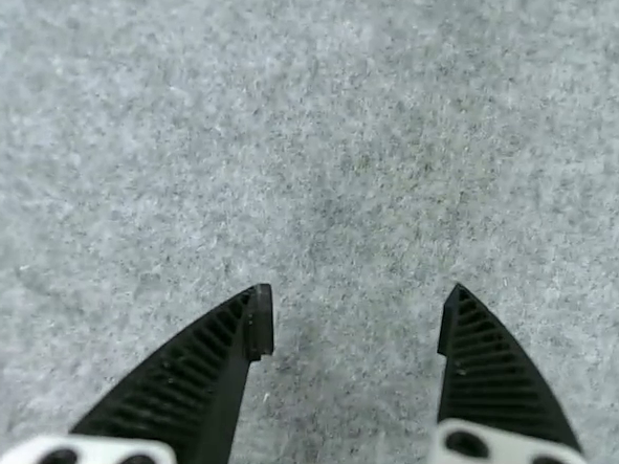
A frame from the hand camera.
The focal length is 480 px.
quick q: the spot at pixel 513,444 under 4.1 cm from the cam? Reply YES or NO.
NO
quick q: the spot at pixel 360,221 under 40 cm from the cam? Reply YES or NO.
YES
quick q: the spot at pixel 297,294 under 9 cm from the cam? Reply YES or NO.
NO
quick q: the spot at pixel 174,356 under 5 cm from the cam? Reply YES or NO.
NO
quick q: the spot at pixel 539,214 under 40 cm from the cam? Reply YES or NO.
YES
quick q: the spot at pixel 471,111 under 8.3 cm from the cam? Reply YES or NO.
NO
